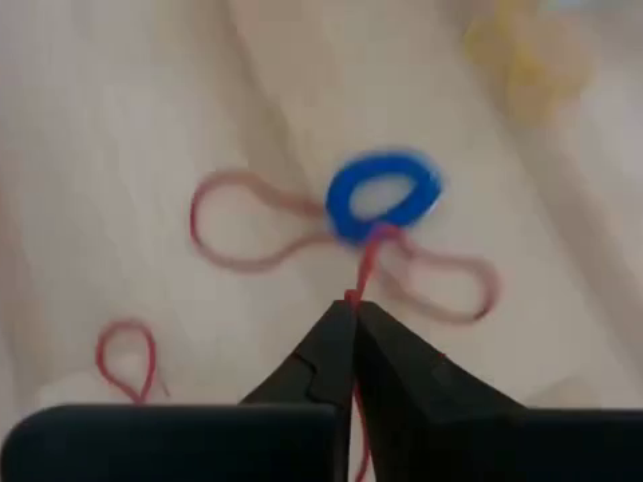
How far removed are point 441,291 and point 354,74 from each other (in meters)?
0.12

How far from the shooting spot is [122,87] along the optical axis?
0.672 feet

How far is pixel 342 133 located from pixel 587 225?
13.5 cm

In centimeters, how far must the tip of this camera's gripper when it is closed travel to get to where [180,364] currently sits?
10.2

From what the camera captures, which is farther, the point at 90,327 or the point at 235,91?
the point at 235,91

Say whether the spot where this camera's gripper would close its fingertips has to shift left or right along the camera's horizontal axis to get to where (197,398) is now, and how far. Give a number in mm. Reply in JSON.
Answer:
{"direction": "left", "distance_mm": 61}

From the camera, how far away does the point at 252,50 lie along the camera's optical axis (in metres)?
0.22

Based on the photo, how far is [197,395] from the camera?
0.18m

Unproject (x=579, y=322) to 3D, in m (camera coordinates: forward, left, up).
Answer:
(0.209, -0.125, -0.039)

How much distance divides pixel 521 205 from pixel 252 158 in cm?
13.7

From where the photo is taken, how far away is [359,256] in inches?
7.90

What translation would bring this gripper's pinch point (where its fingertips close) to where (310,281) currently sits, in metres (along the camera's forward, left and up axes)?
(0.085, 0.015, 0.001)

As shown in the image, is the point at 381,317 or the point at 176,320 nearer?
the point at 381,317

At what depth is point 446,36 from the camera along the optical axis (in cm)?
24.0

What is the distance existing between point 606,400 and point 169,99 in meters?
0.25

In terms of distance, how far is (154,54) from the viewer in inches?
8.34

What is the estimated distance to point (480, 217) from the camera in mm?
215

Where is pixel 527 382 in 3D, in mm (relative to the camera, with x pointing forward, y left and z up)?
(197, -94, -65)

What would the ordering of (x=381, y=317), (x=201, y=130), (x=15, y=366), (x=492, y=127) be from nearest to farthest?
1. (x=381, y=317)
2. (x=15, y=366)
3. (x=201, y=130)
4. (x=492, y=127)

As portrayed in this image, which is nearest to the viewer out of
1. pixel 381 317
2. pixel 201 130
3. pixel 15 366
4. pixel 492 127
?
pixel 381 317

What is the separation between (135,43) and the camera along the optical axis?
212mm

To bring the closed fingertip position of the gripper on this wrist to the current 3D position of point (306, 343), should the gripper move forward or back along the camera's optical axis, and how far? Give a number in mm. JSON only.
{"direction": "back", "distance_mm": 29}

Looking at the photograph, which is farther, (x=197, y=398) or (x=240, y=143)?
(x=240, y=143)

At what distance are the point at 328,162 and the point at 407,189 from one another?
40 mm

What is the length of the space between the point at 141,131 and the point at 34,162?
4.8 centimetres

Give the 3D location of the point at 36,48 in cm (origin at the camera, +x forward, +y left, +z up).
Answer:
(20.3, 13.5, 9.1)

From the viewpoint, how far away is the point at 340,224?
19.7 centimetres
